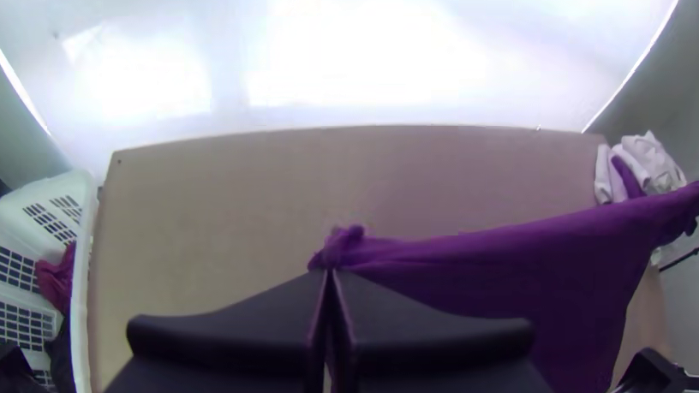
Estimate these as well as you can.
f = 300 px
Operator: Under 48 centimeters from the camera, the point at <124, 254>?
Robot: yes
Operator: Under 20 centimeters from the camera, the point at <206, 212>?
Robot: no
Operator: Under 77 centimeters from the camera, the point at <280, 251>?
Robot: yes
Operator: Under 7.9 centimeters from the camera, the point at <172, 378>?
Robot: yes
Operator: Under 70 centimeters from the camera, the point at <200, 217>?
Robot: yes
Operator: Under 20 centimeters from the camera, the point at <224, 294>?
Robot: no
